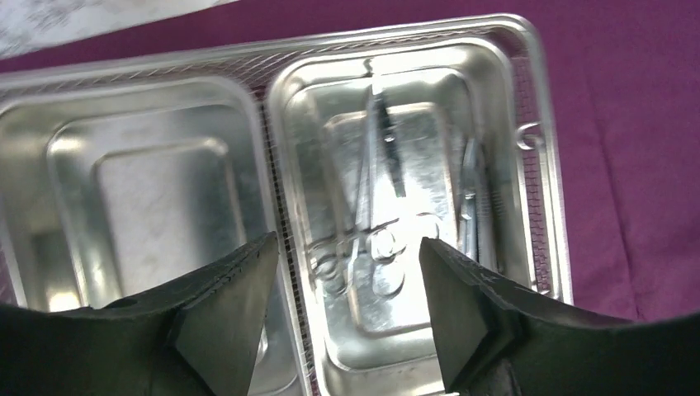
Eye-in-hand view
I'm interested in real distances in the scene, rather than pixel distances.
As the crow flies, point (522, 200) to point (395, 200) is 0.089 m.
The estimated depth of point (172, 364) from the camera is 0.068 m.
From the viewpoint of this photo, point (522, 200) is 0.242 m away.
